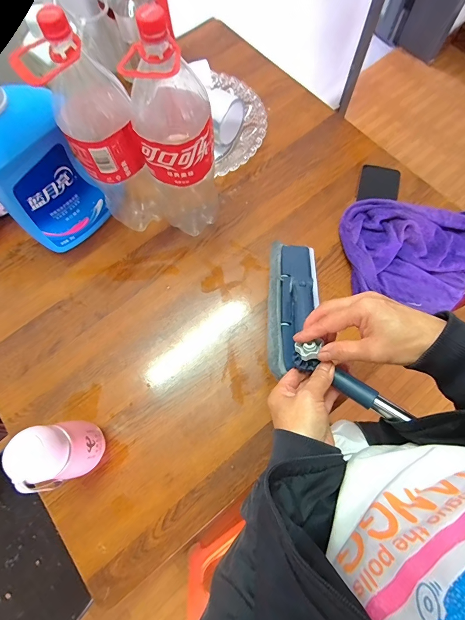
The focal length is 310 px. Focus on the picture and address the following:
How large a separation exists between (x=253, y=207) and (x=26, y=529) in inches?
36.14

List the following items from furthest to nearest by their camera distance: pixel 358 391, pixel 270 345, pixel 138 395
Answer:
pixel 138 395 > pixel 270 345 > pixel 358 391

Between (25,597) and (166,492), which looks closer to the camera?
(166,492)

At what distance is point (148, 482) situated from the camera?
1.539ft

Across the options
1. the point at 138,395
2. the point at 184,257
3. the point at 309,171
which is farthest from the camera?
the point at 309,171

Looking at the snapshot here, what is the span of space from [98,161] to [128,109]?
0.263 feet

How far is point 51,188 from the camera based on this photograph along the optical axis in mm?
499

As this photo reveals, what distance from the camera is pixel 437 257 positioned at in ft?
1.859

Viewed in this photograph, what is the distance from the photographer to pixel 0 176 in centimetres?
43.8

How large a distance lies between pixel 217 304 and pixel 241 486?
302 millimetres

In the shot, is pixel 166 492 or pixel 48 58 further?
pixel 166 492

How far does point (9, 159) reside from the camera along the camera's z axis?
433 mm

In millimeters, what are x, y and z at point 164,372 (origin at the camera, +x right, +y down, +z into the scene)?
(-116, 108, 522)

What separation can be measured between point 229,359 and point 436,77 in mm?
2445

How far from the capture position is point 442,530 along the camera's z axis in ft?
0.530

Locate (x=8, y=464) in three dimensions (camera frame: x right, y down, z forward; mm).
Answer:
(-253, 176, 340)

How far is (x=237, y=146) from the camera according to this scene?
68.0cm

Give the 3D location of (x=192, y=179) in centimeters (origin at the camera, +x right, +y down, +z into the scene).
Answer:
(-6.0, -19.3, 46.8)

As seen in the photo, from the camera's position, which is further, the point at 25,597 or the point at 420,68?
the point at 420,68

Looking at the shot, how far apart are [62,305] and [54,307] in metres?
0.016

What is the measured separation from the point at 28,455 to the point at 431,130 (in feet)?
7.346

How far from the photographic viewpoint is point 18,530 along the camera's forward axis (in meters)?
0.721

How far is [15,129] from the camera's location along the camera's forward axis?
16.69 inches
